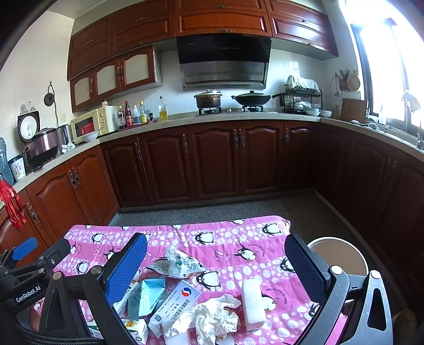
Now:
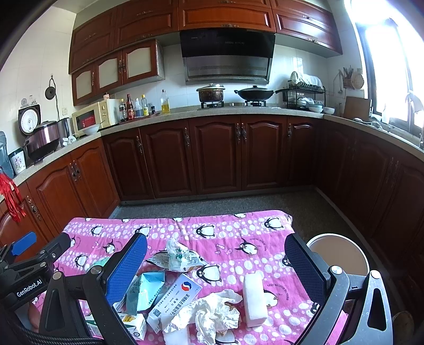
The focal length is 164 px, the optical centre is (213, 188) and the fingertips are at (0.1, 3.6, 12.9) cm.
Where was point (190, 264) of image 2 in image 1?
[189, 270]
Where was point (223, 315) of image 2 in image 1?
[222, 319]
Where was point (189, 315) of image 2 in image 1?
[189, 320]
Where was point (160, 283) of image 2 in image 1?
[161, 289]
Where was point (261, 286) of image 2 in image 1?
[260, 291]
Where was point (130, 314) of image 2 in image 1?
[132, 319]
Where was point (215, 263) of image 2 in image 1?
[214, 269]
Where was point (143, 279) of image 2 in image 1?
[144, 285]
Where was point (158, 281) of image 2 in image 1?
[159, 287]
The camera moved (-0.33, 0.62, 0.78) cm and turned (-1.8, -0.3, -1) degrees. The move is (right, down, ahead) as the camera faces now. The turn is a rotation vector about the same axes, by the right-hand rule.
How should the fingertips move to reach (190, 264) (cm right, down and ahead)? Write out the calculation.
Match in image 1: (189, 270)
Lens distortion: too large to triangulate
Depth ≈ 29.2 cm
Right of the camera ≈ -4.5 cm
Down from the camera ≈ 14.6 cm
From the fingertips = (right, down, depth) - fingertips = (-4.5, 14.6, 29.2) - (0.1, 3.6, 12.9) = (-4.6, 11.0, 16.3) cm
If I closed now, would that point be between the fingertips? no
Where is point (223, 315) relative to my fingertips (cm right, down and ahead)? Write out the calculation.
Match in image 1: (222, 319)
Lens distortion: too large to triangulate
Depth ≈ 18.9 cm
Right of the camera ≈ 1.5 cm
Down from the camera ≈ 18.7 cm
From the fingertips = (right, down, depth) - fingertips = (1.5, 18.7, 18.9) - (0.1, 3.6, 12.9) = (1.4, 15.1, 6.0) cm
If I closed now, would that point be between the fingertips? no
